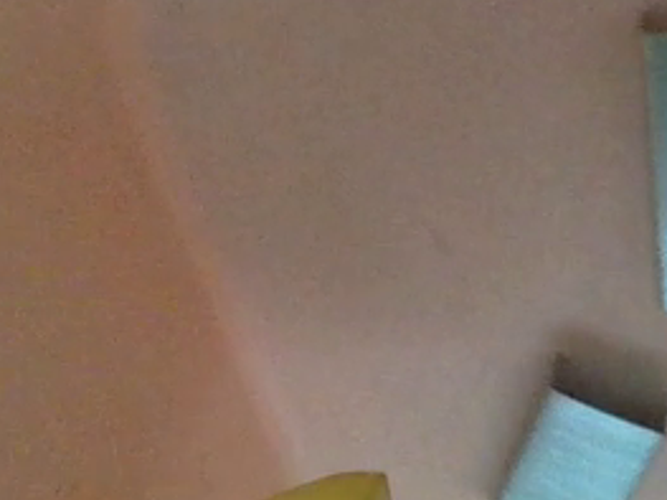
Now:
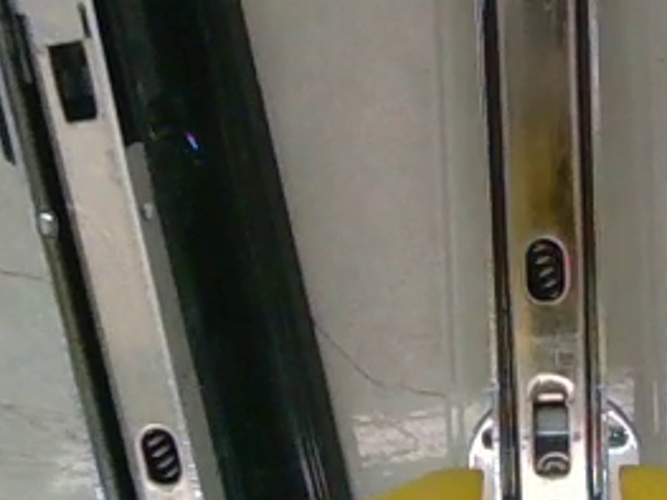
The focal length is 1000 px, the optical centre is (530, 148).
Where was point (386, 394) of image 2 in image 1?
out of view
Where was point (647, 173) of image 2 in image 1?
out of view
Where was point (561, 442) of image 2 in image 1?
moved
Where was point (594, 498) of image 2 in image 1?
moved
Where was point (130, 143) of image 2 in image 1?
out of view
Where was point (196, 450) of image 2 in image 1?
out of view
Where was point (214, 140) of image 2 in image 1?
out of view
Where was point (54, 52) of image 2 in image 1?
out of view
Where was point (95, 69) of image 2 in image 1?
out of view
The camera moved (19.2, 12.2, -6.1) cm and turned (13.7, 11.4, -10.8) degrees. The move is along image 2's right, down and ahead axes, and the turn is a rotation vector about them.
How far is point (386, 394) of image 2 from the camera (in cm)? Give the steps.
In image 1: out of view, so can't triangulate
Estimated depth ≈ 17.1 cm
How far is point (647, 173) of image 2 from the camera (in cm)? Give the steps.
In image 1: out of view, so can't triangulate
Estimated depth ≈ 15.9 cm
